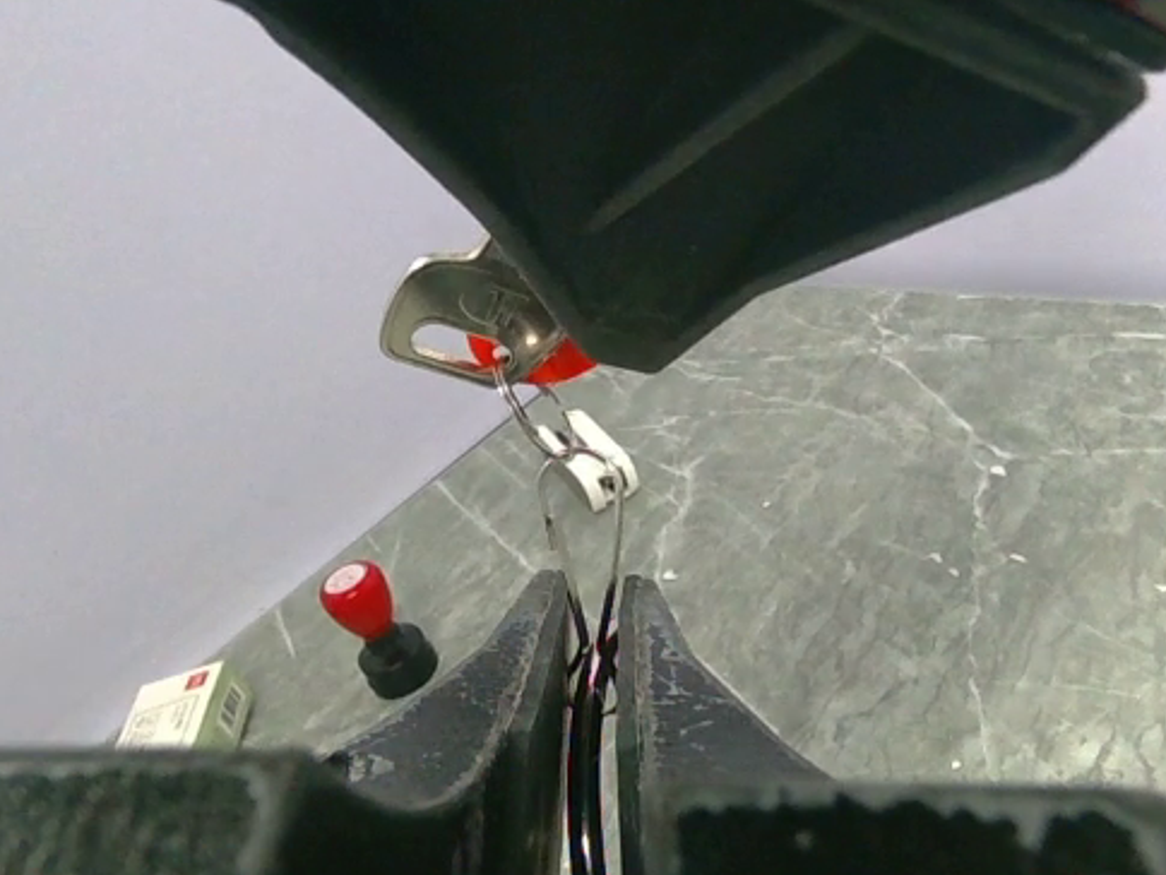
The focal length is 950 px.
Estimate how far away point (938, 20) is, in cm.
6.4
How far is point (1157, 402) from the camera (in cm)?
53.6
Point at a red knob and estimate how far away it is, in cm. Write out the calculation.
Pixel: (352, 592)
Opposite edges: (334, 572), (390, 628)
Size in pixels = sqrt((390 - 334)^2 + (628 - 572)^2) = 79 px
True size ≈ 4.3 cm
Distance = focal length * true size / size in pixels = 950 * 4.3 / 79 = 51.7 cm
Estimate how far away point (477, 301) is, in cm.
13.0
